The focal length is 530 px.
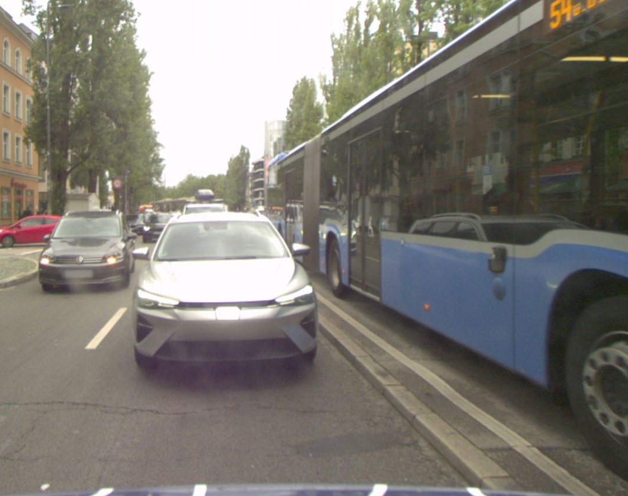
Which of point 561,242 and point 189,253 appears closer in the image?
point 561,242

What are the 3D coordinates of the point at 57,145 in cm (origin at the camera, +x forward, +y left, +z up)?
(3188, 1698, 672)

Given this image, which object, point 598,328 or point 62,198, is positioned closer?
point 598,328

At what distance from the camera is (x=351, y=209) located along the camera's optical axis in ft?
24.5

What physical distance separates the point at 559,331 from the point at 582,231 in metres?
0.59

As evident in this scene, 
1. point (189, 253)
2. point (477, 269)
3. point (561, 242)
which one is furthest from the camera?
point (189, 253)

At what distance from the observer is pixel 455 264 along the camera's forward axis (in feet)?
15.0

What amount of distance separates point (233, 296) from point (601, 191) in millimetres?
2779

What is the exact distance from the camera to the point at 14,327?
24.0 ft

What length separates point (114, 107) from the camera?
31330mm

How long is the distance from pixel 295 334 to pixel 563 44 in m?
2.78

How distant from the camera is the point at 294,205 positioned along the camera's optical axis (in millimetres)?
12375

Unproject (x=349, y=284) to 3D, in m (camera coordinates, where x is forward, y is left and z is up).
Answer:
(7.89, -0.40, -0.51)

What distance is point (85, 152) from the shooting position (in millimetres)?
33229

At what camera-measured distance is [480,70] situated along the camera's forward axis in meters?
4.15

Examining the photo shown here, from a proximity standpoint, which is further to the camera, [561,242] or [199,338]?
[199,338]

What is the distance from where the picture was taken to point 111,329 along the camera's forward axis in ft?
24.2

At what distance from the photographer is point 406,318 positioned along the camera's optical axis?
18.2ft

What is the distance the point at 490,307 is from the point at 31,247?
23484 mm

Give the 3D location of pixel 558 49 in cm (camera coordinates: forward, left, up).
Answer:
(335, -133, 114)

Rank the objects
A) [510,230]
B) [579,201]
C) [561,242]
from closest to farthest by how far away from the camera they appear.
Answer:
[579,201], [561,242], [510,230]

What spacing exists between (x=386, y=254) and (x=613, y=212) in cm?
295

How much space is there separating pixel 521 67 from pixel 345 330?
4.22m
